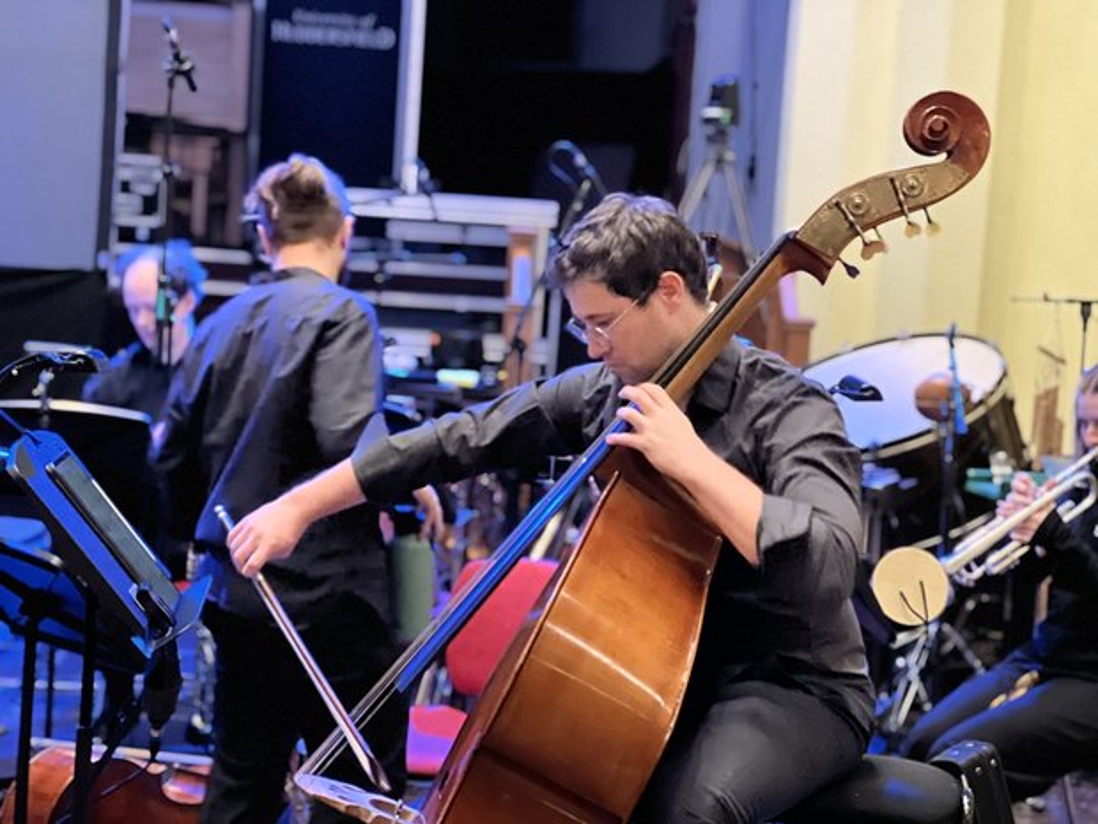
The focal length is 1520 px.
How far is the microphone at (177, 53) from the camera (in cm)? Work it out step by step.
Edge pixels: (164, 19), (196, 91)
Physical size across the line of sight ≈ 24.7 cm
Size in the image = √((196 - 164)² + (91 - 19)²) = 79 px
Depth = focal length · physical size / size in the image = 1520 · 24.7 / 79 = 475.2 cm
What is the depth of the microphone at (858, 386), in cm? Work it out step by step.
Edge pixels: (831, 385), (882, 400)
Physical size across the line of sight ≈ 10.6 cm
Size in the image = √((882 - 831)² + (400 - 385)²) = 53 px
Depth = focal length · physical size / size in the image = 1520 · 10.6 / 53 = 304.0 cm
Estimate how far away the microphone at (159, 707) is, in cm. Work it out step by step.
Edge pixels: (178, 645), (149, 754)
Physical size across the line of sight ≈ 18.6 cm
Size in the image = √((178 - 149)² + (754 - 645)²) = 113 px
Depth = focal length · physical size / size in the image = 1520 · 18.6 / 113 = 250.2 cm
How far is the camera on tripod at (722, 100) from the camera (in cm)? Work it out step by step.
Edge pixels: (719, 77), (719, 132)
Physical size across the line of sight ≈ 23.5 cm
Size in the image = 132 - 77 = 55 px
Depth = focal length · physical size / size in the image = 1520 · 23.5 / 55 = 649.5 cm
